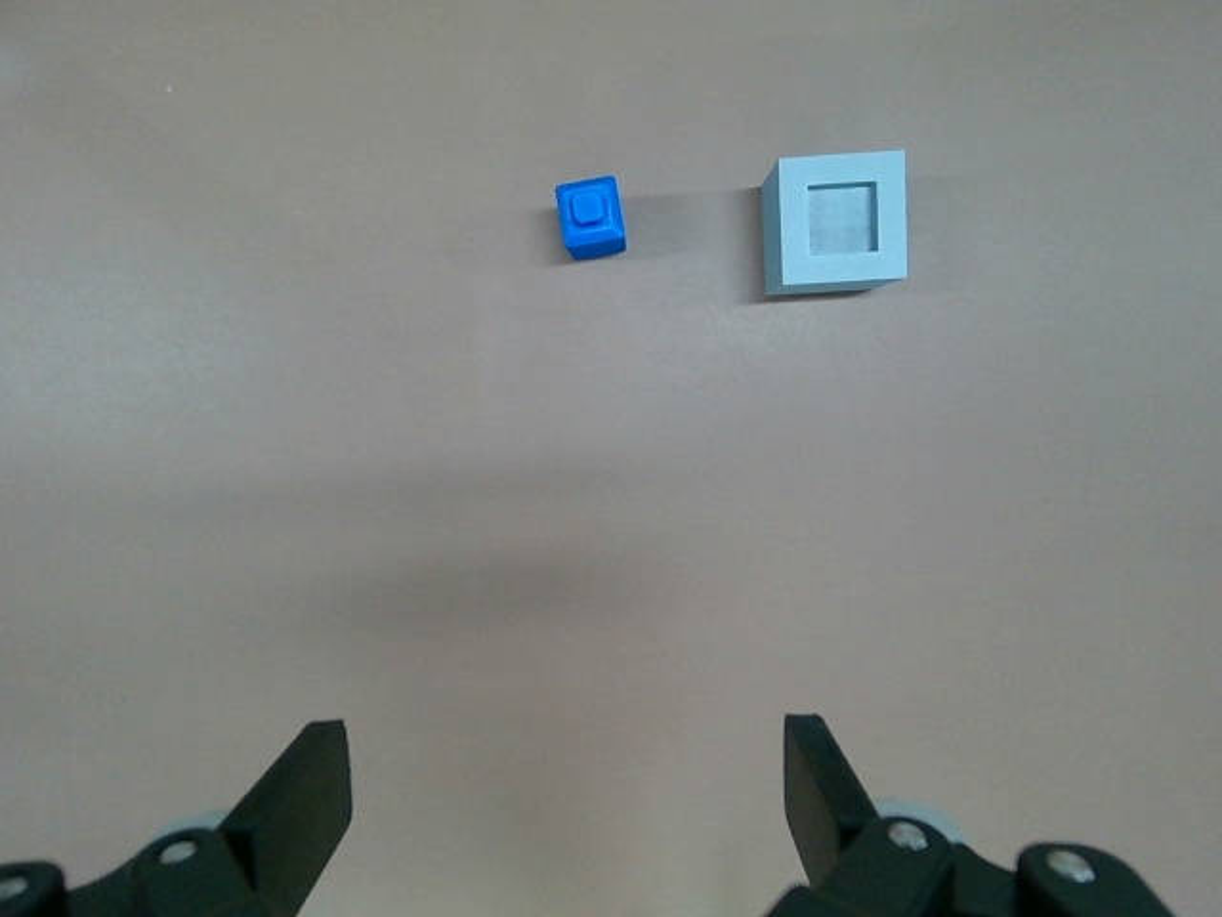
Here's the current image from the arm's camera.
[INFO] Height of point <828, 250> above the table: 0.063 m
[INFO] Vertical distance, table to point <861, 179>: 0.071 m
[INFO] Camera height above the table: 0.616 m
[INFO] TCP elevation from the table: 0.468 m
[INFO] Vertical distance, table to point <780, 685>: 0.000 m
